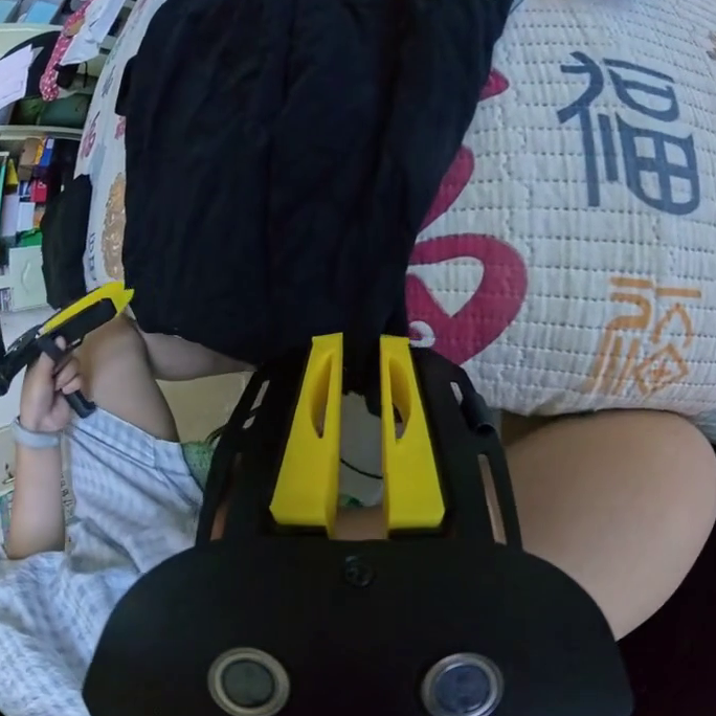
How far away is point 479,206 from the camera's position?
0.419ft

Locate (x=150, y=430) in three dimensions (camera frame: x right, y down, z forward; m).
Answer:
(-0.300, 0.107, 0.358)

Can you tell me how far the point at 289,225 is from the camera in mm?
177

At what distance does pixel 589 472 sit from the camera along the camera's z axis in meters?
0.124

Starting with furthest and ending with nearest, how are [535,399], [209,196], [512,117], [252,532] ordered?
[209,196] > [535,399] > [512,117] > [252,532]

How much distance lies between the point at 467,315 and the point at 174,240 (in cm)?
25.6

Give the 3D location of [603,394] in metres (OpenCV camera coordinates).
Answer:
(0.138, 0.022, 0.131)

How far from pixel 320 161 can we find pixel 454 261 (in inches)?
3.92

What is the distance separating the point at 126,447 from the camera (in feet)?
1.010

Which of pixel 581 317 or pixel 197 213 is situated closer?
pixel 581 317

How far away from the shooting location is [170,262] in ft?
0.782

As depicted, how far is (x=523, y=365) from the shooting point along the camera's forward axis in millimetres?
149

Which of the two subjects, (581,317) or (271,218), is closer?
(581,317)

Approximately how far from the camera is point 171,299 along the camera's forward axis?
25.6 cm

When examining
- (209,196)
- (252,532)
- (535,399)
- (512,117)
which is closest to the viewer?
(252,532)

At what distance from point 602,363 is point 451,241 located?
0.104 m

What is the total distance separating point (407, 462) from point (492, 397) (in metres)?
0.123

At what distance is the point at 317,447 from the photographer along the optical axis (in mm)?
75

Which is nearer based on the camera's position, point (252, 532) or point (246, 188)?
point (252, 532)

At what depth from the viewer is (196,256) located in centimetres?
22.1

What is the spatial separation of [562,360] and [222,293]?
0.243 m

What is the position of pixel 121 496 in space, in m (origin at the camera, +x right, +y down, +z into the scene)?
(-0.281, 0.168, 0.263)

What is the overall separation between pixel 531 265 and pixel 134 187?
0.383 m
